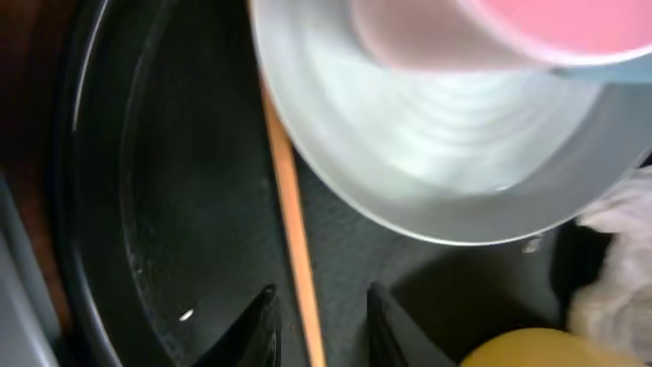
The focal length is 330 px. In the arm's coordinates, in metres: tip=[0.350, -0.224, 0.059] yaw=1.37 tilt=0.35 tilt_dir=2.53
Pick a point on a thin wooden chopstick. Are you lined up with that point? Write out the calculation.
Thin wooden chopstick: at (291, 204)
Spot straight below the gripper: (305, 238)
Gap right in the image ≈ -0.006 m
Gap up in the image ≈ 0.016 m
Image right, in the arm's axes = (cos(yaw), sin(yaw)) = (cos(1.37), sin(1.37)) = (0.199, 0.980)
Image up, in the arm's axes = (-sin(yaw), cos(yaw)) = (-0.980, 0.199)
Move = gap right × image right + gap up × image up = -0.006 × (0.199, 0.980) + 0.016 × (-0.980, 0.199) = (-0.017, -0.003) m
New position = tip + move = (0.350, -0.224) + (-0.017, -0.003) = (0.333, -0.227) m
Distance to move = √((-0.017)² + (-0.003)²) = 0.017 m
Lined up (within 0.02 m)? 0.017 < 0.02, so yes
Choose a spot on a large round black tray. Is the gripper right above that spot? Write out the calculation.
Large round black tray: at (154, 204)
Spot straight below the gripper: (305, 238)
Gap right in the image ≈ -0.066 m
Gap up in the image ≈ 0.017 m
Image right, in the arm's axes = (cos(yaw), sin(yaw)) = (cos(1.37), sin(1.37)) = (0.199, 0.980)
Image up, in the arm's axes = (-sin(yaw), cos(yaw)) = (-0.980, 0.199)
Move = gap right × image right + gap up × image up = -0.066 × (0.199, 0.980) + 0.017 × (-0.980, 0.199) = (-0.030, -0.061) m
New position = tip + move = (0.350, -0.224) + (-0.030, -0.061) = (0.320, -0.285) m
Distance to move = √((-0.030)² + (-0.061)²) = 0.068 m
Lined up (within 0.02 m)? 0.068 ≥ 0.02, so no
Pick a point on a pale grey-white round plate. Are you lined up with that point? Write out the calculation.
Pale grey-white round plate: at (448, 174)
Spot straight below the gripper: (305, 238)
Gap right in the image ≈ 0.069 m
Gap up in the image ≈ 0.029 m
Image right, in the arm's axes = (cos(yaw), sin(yaw)) = (cos(1.37), sin(1.37)) = (0.199, 0.980)
Image up, in the arm's axes = (-sin(yaw), cos(yaw)) = (-0.980, 0.199)
Move = gap right × image right + gap up × image up = 0.069 × (0.199, 0.980) + 0.029 × (-0.980, 0.199) = (-0.015, 0.073) m
New position = tip + move = (0.350, -0.224) + (-0.015, 0.073) = (0.335, -0.151) m
Distance to move = √((-0.015)² + 0.073²) = 0.075 m
Lined up (within 0.02 m)? 0.075 ≥ 0.02, so no
